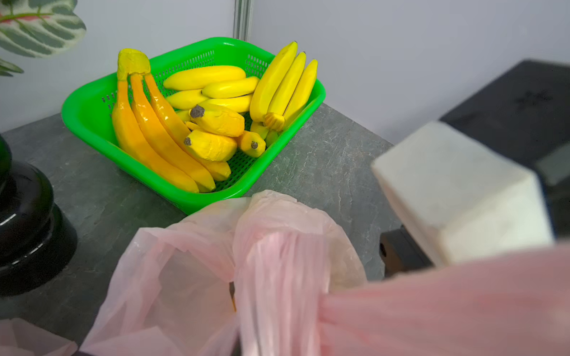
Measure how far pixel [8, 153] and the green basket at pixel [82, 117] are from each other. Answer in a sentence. It's about 13.0 centimetres.
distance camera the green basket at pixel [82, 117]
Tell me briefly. Close to 30.7 centimetres.
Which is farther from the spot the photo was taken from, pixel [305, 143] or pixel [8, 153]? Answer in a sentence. It would be pixel [305, 143].
